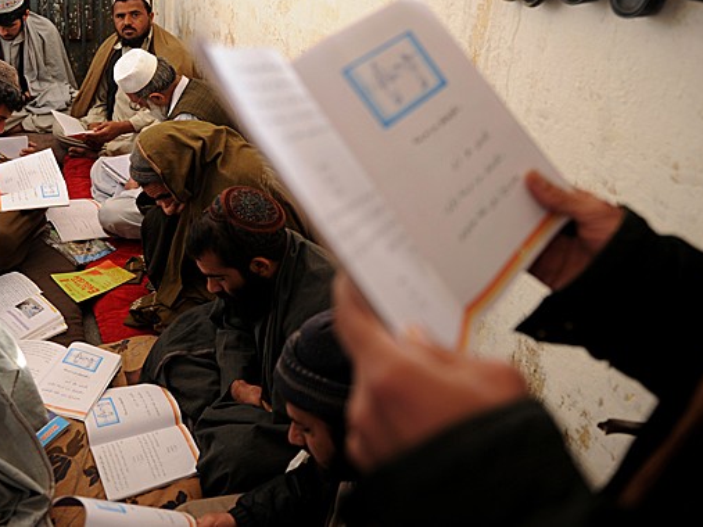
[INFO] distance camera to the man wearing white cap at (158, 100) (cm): 406.3
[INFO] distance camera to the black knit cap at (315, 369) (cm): 184.1
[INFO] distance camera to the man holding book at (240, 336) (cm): 261.7
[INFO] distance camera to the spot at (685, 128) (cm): 157.1
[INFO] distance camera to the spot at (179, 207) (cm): 311.6
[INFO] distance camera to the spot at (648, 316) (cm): 113.1
